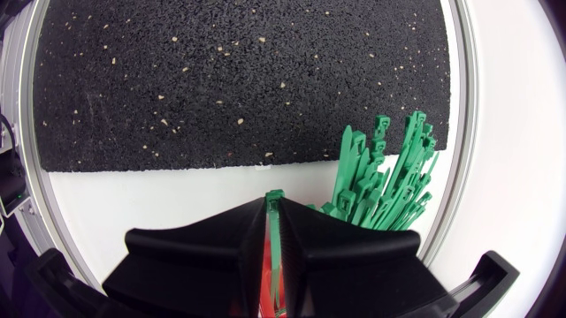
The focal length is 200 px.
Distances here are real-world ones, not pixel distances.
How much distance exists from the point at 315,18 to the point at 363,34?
56 mm

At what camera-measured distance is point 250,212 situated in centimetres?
7.4

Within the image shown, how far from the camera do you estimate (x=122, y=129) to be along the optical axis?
13.7 centimetres

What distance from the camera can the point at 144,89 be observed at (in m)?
0.135

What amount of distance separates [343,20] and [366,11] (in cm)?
3.9

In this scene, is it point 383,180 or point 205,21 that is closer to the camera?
point 383,180

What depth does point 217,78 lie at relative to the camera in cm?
14.9

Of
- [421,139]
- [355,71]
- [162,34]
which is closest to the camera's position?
[421,139]

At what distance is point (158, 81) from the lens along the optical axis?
0.137 metres

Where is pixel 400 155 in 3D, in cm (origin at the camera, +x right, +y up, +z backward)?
(7.7, -0.4, -10.7)

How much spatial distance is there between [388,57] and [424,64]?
7.8cm

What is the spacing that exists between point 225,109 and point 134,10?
131 mm

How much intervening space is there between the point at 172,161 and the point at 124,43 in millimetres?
115

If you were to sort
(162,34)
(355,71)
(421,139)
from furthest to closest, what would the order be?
(355,71)
(162,34)
(421,139)

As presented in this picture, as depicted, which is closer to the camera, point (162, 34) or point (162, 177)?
point (162, 34)

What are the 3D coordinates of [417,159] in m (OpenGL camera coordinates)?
(0.094, -0.007, -0.108)

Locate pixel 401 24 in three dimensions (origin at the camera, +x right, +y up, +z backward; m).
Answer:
(0.159, 0.156, -0.177)

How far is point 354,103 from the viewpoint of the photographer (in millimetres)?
185

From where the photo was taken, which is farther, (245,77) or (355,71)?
(355,71)

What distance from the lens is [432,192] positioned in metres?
0.291

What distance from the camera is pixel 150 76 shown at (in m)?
0.134

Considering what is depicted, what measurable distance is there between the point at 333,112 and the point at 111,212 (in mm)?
255

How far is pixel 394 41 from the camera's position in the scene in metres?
0.180
